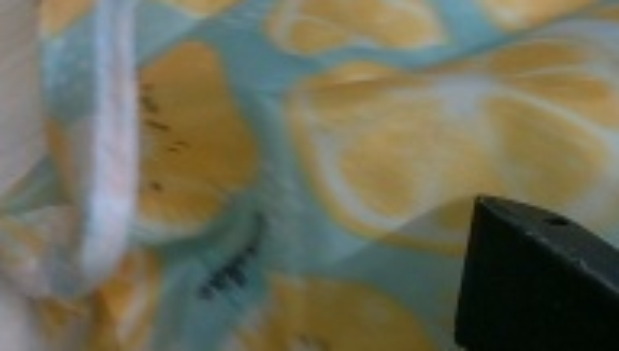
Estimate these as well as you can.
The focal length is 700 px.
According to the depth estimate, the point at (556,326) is 87 mm from the camera.
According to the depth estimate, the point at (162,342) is 114 mm from the camera.
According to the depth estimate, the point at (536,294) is 90 mm from the camera.
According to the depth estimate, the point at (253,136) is 121 mm from the camera.
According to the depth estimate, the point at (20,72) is 157 mm from the camera.
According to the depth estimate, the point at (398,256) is 110 mm from the camera.
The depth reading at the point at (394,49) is 173 mm.
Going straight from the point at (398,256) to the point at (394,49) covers 76 mm.
